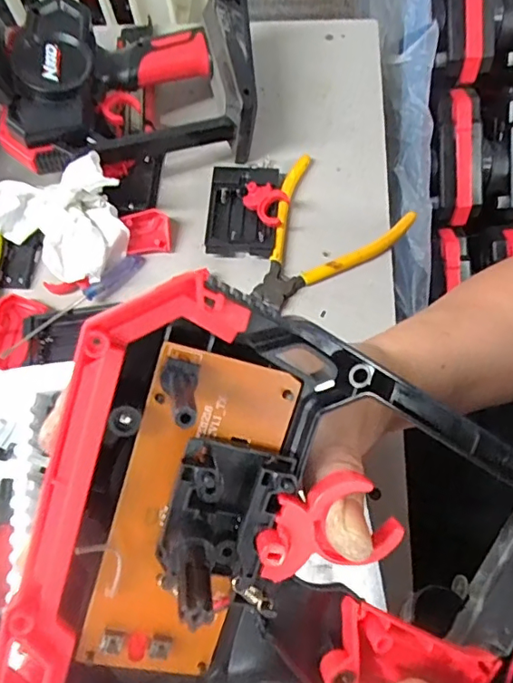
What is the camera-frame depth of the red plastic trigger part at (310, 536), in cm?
15.3
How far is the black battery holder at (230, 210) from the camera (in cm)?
42.6
